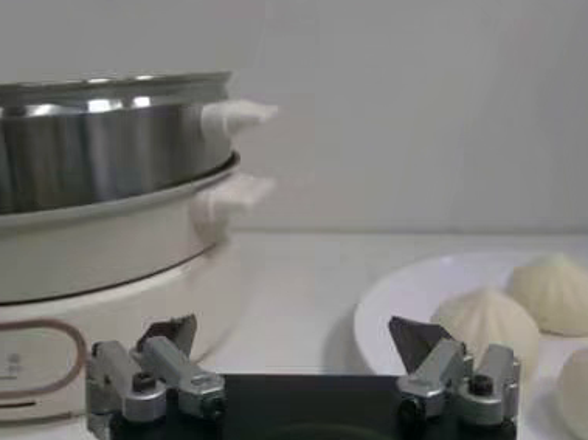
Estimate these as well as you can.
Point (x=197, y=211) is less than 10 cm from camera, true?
no
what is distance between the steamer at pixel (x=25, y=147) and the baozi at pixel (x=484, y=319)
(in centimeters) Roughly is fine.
30 cm
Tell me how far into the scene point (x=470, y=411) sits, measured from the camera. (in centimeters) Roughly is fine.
15 cm
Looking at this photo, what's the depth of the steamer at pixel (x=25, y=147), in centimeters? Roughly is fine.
27 cm
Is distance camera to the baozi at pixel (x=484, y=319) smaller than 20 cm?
no
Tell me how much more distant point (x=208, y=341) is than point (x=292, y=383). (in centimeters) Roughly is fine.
24 cm
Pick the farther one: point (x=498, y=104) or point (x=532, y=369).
point (x=498, y=104)
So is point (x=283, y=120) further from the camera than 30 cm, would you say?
yes
